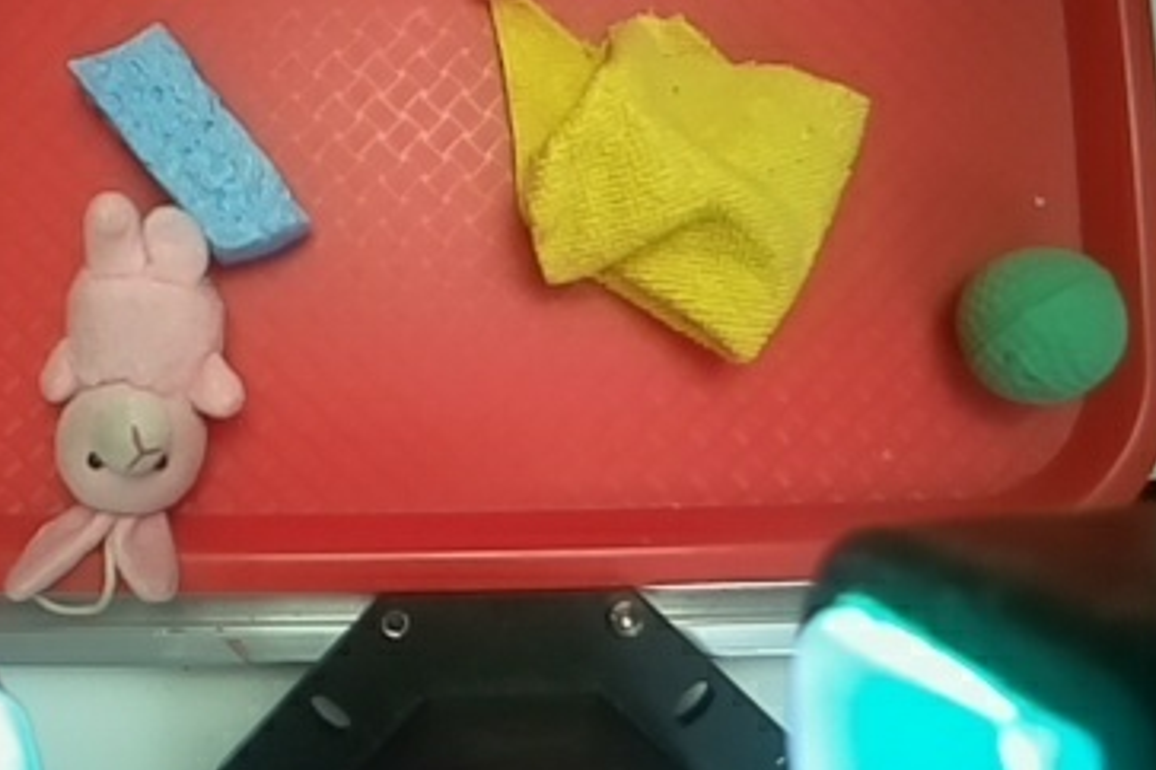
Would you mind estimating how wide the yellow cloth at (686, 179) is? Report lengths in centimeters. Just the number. 8.9
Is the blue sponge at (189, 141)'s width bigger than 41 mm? No.
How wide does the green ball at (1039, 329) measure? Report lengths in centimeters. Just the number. 4.5
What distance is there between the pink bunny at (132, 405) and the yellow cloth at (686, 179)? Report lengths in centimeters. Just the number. 14.0
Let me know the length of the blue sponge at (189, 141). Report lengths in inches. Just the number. 2.6
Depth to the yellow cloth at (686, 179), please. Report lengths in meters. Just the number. 0.243
